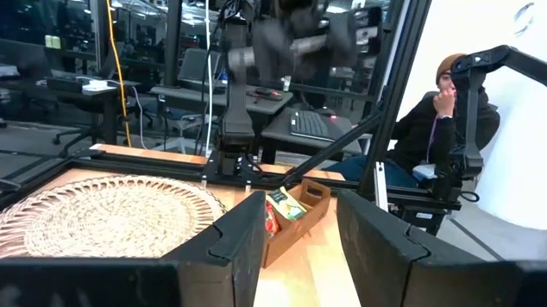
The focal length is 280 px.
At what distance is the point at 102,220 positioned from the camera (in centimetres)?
48.1

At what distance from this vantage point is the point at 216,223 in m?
0.075

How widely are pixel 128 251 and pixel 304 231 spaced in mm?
302

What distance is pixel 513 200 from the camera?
2283mm

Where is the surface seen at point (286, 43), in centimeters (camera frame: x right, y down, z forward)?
(1.4, -12.0, 30.6)

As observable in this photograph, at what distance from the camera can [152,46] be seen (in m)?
3.194

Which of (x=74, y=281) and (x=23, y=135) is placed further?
(x=23, y=135)

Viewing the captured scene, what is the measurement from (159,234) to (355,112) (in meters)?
3.148

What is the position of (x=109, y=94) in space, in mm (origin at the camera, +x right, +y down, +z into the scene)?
(-1068, -384, 1816)

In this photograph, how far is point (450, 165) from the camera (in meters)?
0.720

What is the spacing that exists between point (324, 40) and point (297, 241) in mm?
357

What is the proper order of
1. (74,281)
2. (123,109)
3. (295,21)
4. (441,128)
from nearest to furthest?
(74,281)
(295,21)
(441,128)
(123,109)

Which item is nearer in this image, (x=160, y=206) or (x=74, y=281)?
(x=74, y=281)

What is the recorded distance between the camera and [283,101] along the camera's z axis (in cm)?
117.9

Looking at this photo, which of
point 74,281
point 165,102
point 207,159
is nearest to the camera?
point 74,281

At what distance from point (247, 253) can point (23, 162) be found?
2.973 metres

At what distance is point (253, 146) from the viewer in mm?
984

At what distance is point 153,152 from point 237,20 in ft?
1.437

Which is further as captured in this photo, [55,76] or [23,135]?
[23,135]

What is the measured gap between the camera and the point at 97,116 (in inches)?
109.84

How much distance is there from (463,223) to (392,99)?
6.842 ft

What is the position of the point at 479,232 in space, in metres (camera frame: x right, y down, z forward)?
(1.562, 0.600, 2.081)

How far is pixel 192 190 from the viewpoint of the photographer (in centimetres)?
62.6
